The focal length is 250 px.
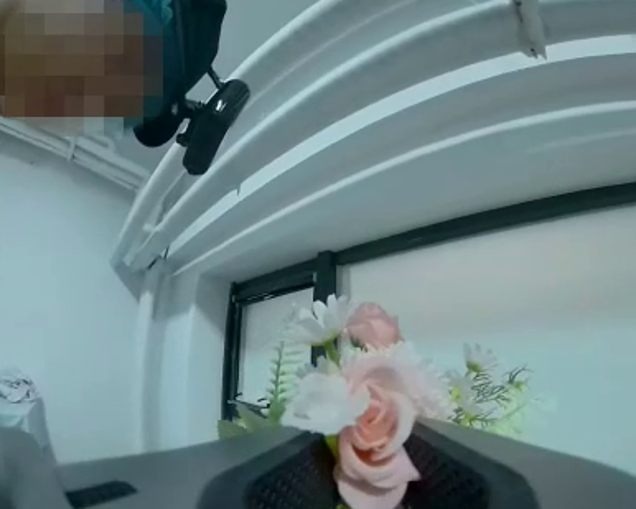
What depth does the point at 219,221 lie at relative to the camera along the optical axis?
5.100 ft

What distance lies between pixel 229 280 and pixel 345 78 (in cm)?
157.3

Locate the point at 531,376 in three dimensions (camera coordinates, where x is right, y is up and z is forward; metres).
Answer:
(0.734, -0.411, 0.597)

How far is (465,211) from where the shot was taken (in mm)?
931

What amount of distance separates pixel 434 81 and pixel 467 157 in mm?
291

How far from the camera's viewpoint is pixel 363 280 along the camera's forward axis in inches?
48.74

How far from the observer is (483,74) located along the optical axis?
0.612 m

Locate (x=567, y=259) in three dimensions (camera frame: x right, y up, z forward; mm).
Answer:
(909, 20, 643)

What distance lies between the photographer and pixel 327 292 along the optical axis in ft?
4.138

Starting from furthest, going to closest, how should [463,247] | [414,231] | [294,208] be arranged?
[294,208] → [414,231] → [463,247]

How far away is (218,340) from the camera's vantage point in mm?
1711

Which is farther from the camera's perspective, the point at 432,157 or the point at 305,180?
the point at 305,180

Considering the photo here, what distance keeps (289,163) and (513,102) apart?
36.12 inches

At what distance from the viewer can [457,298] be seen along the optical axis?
89.1cm

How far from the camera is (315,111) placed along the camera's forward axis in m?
0.816

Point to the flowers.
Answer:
[363, 422]

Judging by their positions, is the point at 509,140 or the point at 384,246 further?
the point at 384,246

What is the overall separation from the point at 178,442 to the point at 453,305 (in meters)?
1.980
